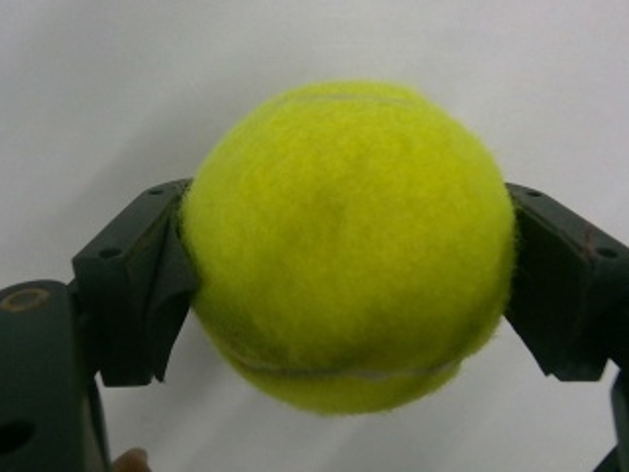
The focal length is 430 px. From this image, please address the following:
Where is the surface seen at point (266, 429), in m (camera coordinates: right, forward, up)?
(-0.017, 0.152, -0.069)

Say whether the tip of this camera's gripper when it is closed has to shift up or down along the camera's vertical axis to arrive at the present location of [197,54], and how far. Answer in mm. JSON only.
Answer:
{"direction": "up", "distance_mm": 48}

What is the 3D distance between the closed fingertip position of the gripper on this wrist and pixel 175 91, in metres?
0.062

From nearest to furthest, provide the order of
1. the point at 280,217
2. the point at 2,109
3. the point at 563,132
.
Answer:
the point at 280,217 → the point at 2,109 → the point at 563,132

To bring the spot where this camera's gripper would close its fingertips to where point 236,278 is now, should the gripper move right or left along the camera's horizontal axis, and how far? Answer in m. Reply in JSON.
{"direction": "left", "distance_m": 0.017}

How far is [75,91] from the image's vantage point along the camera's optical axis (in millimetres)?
120

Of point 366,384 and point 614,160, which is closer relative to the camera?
point 366,384

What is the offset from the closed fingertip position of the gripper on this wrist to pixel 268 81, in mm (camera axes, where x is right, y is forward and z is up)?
(-20, 22, 42)

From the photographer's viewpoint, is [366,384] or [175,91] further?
[175,91]

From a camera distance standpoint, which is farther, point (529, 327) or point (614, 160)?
point (614, 160)

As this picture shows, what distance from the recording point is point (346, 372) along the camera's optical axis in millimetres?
64

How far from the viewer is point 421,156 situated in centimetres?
6.1

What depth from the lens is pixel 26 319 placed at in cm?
6.1

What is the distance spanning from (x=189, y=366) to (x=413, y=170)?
112 mm

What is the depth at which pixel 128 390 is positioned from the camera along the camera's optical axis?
0.140 m

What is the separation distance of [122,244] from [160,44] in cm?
8.0

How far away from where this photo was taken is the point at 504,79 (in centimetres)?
14.3

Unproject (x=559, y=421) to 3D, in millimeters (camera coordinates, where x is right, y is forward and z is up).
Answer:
(103, 177, -78)

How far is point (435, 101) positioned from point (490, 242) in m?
0.089

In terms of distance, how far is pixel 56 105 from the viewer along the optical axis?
0.120m

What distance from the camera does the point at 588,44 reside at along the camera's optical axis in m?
0.147

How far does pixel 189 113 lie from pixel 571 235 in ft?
0.343

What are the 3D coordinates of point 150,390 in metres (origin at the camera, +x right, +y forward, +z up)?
(-0.054, 0.141, -0.051)

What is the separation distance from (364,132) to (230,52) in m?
0.082

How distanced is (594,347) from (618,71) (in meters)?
0.132

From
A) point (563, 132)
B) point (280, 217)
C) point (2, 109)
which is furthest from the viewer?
point (563, 132)

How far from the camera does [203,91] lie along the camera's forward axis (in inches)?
4.98
